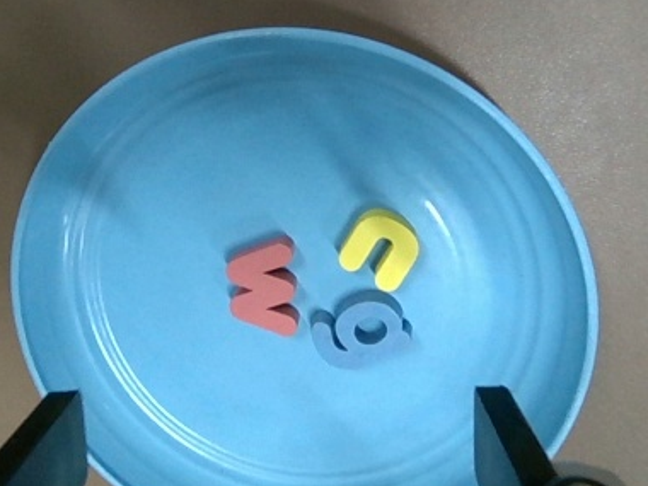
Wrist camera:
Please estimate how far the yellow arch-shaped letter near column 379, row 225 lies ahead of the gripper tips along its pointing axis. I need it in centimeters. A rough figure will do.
That'd be 6 cm.
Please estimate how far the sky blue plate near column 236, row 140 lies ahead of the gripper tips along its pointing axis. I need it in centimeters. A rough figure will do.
That'd be 7 cm.
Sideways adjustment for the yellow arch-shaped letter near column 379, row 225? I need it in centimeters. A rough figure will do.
It's 3 cm to the right.
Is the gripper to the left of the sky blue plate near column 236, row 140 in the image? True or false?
False
